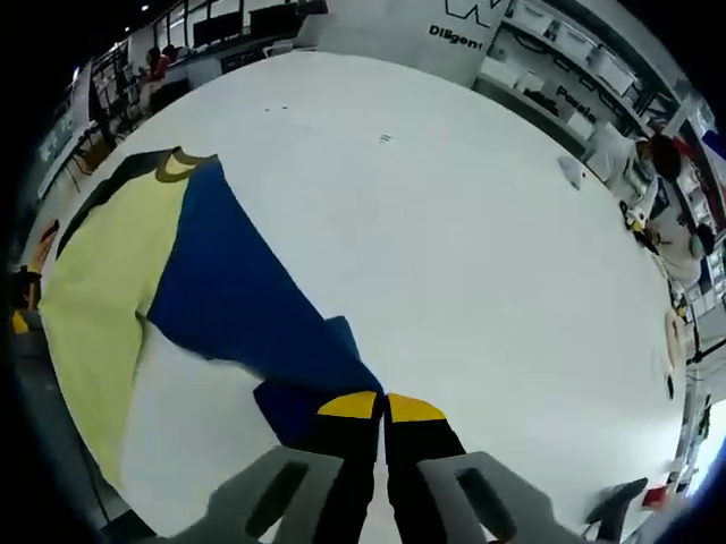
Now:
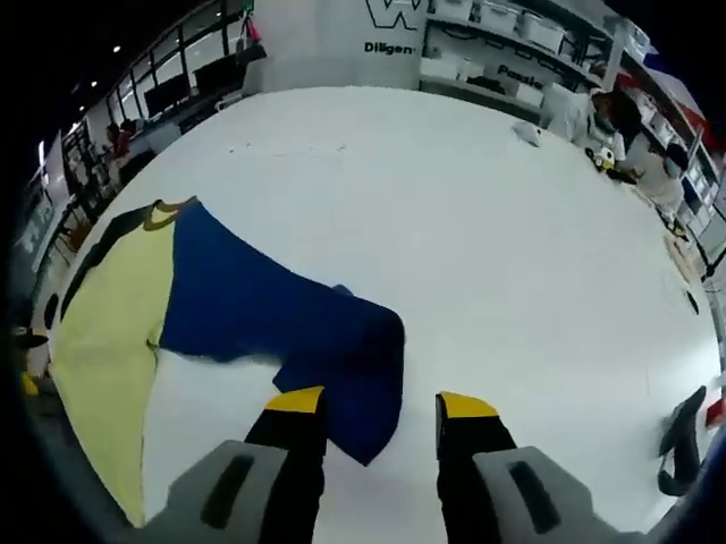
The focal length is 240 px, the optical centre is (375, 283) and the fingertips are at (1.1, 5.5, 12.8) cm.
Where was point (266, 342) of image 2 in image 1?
[249, 351]
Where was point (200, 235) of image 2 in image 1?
[211, 203]
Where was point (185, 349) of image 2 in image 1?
[172, 330]
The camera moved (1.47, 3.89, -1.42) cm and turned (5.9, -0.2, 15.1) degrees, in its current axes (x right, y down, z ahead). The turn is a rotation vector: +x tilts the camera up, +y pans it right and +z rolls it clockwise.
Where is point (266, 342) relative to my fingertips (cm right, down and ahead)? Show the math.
In image 1: (249, 351)
Lens distortion: too large to triangulate
Depth by eye ≈ 15.8 cm
Right of the camera ≈ -8.0 cm
Down from the camera ≈ 4.3 cm
From the fingertips = (right, down, depth) − fingertips = (-8.0, 4.3, 15.8) − (1.1, 5.5, 12.8) = (-9.1, -1.2, 3.0) cm
Would closing now pinch that exact spot? no
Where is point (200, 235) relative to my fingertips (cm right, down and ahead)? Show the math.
In image 1: (211, 203)
Lens distortion: too large to triangulate
Depth by eye ≈ 21.9 cm
Right of the camera ≈ -20.4 cm
Down from the camera ≈ -5.6 cm
From the fingertips = (right, down, depth) − fingertips = (-20.4, -5.6, 21.9) − (1.1, 5.5, 12.8) = (-21.5, -11.1, 9.1) cm
Would closing now pinch that exact spot? no
